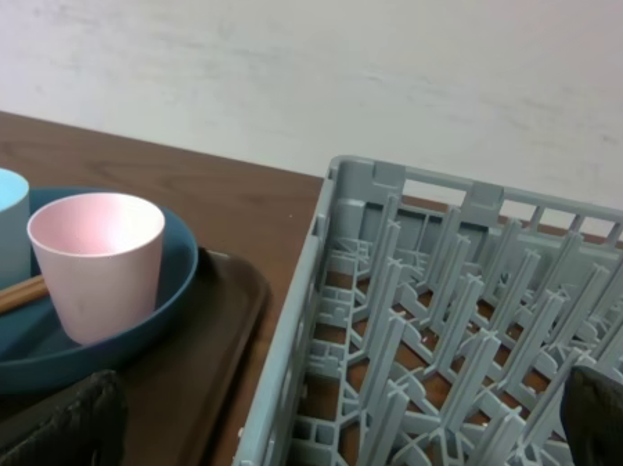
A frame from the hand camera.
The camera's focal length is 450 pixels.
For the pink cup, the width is 7 cm.
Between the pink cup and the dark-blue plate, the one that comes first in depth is the dark-blue plate.
